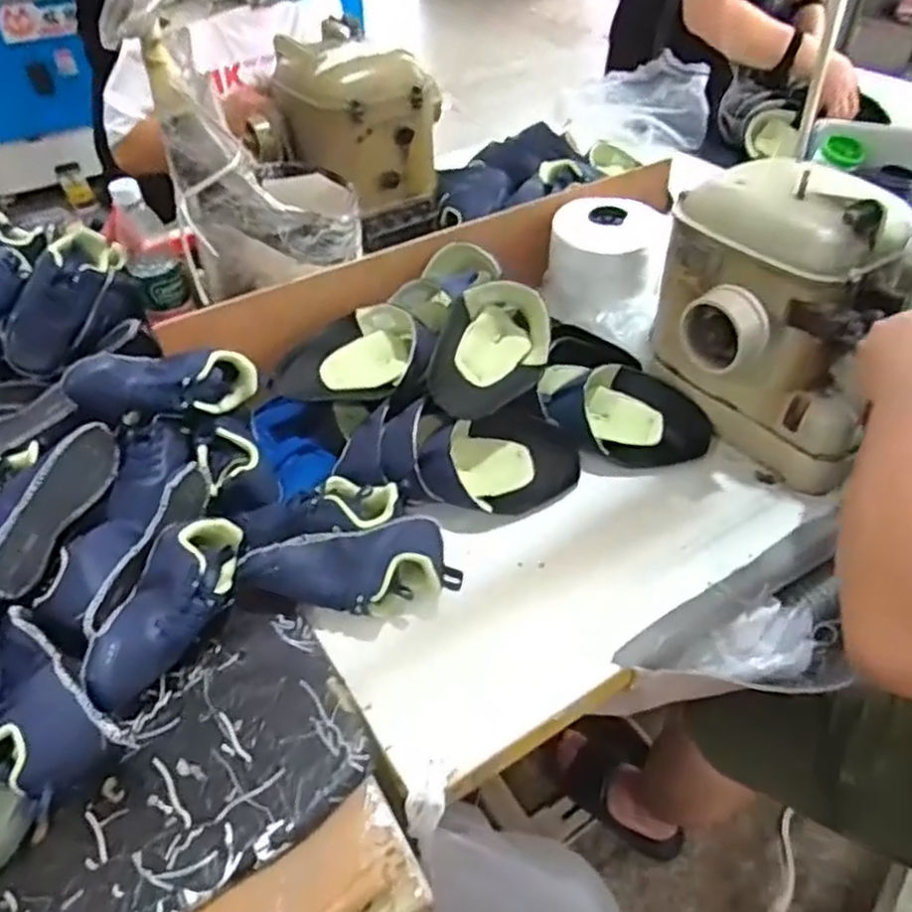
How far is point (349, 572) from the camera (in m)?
0.66
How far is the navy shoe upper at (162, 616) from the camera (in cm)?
66.7
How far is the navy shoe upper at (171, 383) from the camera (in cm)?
79.9
